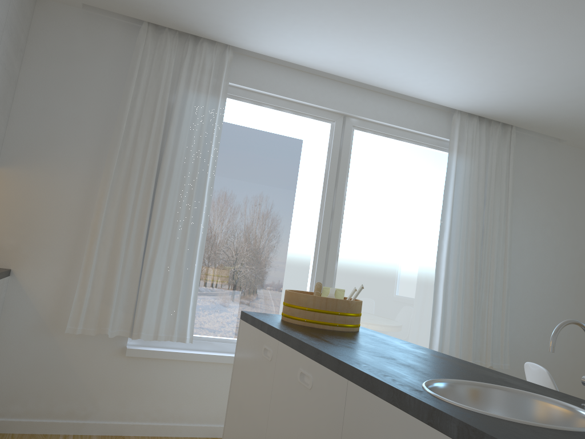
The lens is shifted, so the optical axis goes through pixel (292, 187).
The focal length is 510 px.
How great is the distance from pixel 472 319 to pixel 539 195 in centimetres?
139

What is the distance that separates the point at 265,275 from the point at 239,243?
315 millimetres

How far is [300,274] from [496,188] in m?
1.92

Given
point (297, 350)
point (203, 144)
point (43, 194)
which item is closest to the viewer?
point (297, 350)

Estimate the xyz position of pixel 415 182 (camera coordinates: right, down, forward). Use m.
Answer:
(1.05, -0.05, 4.30)

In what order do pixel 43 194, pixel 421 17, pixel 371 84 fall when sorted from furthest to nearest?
1. pixel 371 84
2. pixel 43 194
3. pixel 421 17

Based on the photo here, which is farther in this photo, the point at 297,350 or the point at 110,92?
the point at 110,92

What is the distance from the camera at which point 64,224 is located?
324 cm

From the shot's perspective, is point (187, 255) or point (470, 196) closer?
point (187, 255)

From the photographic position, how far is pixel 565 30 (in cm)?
283

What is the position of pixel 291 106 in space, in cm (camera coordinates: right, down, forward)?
(-1, -63, 393)

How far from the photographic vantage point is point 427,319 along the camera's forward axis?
4210 mm

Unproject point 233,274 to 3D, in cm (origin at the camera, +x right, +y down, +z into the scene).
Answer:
(-43, 63, 368)

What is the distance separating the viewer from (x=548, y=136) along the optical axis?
4.75 metres

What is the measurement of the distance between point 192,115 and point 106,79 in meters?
0.61

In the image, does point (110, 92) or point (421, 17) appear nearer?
point (421, 17)

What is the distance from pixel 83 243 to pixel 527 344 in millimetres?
3743

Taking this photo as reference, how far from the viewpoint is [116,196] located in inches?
130

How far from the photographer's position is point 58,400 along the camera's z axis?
10.2 feet

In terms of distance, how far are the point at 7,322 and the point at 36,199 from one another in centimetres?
76

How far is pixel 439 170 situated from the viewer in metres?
4.40

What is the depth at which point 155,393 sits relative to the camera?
3.32m

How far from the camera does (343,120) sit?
4131mm
